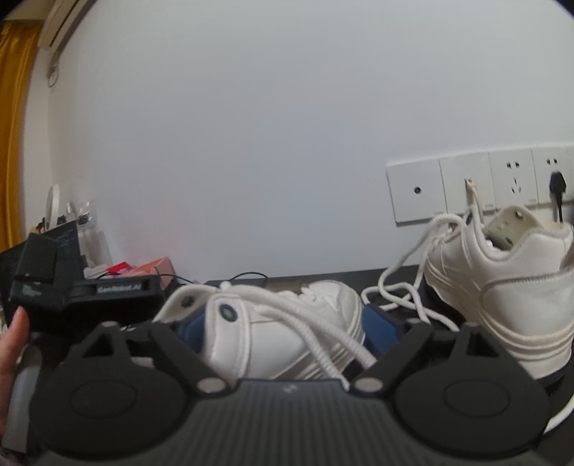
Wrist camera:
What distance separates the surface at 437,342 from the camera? Looks like 0.075 m.
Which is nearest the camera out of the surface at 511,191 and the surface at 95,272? The surface at 511,191 is in front.
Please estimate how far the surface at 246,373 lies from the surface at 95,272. Around 0.834 m, point to point.
